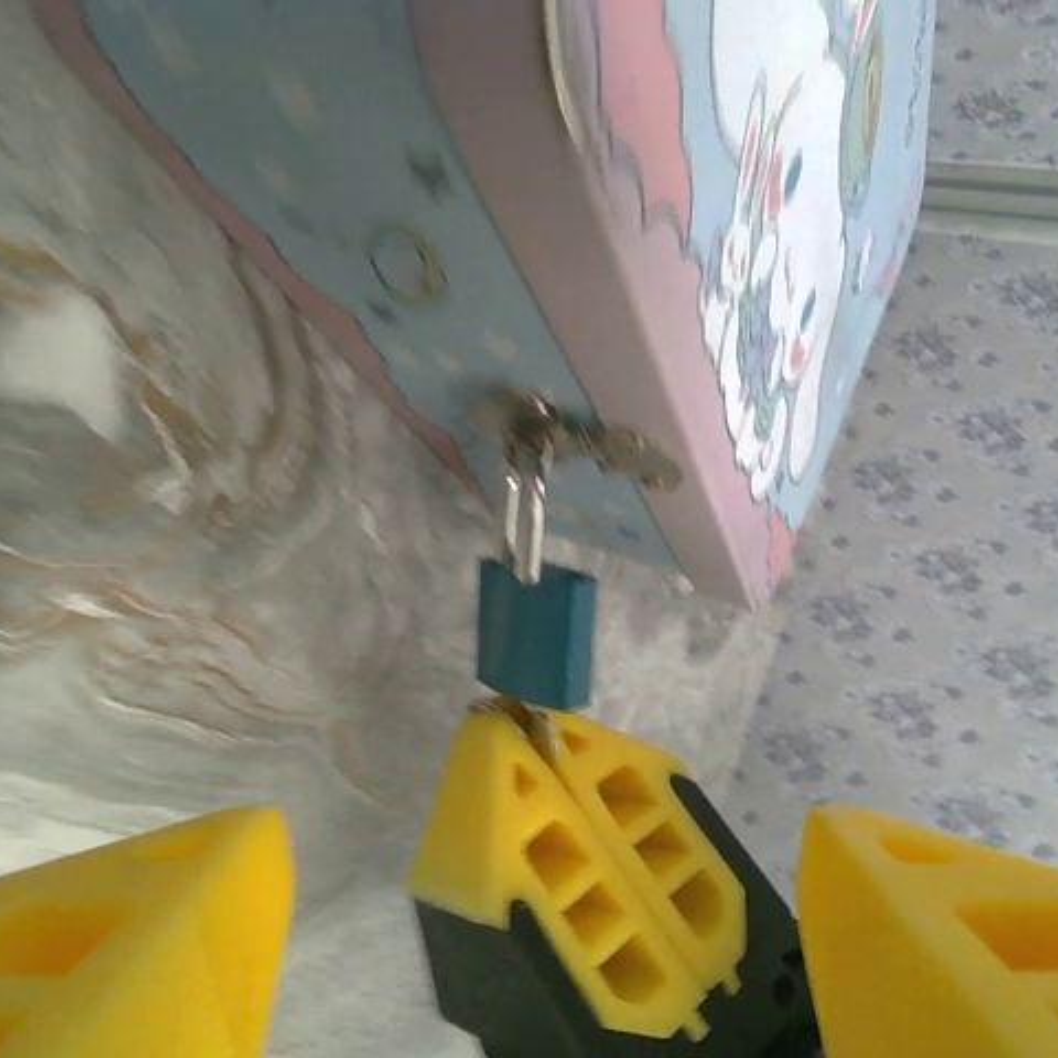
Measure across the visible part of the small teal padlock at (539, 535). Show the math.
Physical size ≈ 4.7 cm
Edges: (533, 703), (544, 417)
Size in pixels = √((544 - 533)² + (703 - 417)²) = 286 px
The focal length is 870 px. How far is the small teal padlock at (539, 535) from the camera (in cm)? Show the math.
Depth = focal length × physical size / size in pixels = 870 × 4.7 / 286 = 14.3 cm
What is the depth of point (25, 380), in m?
0.116
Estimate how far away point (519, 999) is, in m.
0.137
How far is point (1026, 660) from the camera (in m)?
0.600
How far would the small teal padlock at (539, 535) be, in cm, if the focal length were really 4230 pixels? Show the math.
Depth = focal length × physical size / size in pixels = 4230 × 4.7 / 286 = 69.5 cm
